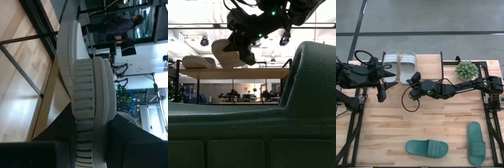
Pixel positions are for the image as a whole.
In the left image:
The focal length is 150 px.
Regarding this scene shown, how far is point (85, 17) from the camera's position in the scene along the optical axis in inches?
182.18

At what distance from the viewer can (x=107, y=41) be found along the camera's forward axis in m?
4.436

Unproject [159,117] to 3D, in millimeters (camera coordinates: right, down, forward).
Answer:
(2127, 944, 4413)

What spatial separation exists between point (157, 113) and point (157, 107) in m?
0.174

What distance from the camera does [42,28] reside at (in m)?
0.438

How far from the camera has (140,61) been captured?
4.748 meters

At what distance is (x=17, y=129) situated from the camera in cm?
33.2

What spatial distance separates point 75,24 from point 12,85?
0.214 meters

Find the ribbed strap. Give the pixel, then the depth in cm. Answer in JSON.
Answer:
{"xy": [85, 101], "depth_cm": 8.3}

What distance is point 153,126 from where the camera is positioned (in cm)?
444.9

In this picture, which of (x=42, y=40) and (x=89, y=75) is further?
(x=42, y=40)

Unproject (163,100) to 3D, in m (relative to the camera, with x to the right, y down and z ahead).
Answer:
(2.245, 0.452, 4.388)

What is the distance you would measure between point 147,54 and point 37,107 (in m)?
4.877

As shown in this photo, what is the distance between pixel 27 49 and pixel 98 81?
354 millimetres

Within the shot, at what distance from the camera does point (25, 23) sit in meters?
0.391

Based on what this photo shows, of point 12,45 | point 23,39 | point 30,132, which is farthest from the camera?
point 30,132

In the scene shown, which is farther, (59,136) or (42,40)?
(42,40)

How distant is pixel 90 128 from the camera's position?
3.15 inches
